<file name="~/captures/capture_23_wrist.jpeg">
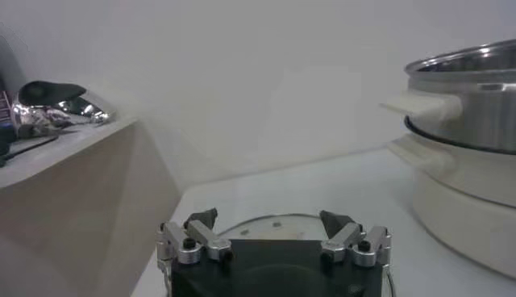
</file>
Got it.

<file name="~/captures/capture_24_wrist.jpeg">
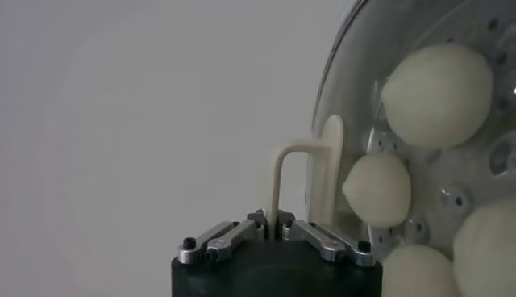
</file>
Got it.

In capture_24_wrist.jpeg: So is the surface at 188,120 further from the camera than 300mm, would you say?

Yes

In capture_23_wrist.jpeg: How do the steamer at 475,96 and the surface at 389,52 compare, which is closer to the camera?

The steamer at 475,96

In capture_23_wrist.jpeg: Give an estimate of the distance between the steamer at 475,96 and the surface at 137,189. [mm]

706mm

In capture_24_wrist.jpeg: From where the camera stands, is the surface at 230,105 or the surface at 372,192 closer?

The surface at 372,192

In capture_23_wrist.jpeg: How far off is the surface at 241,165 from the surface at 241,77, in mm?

215mm

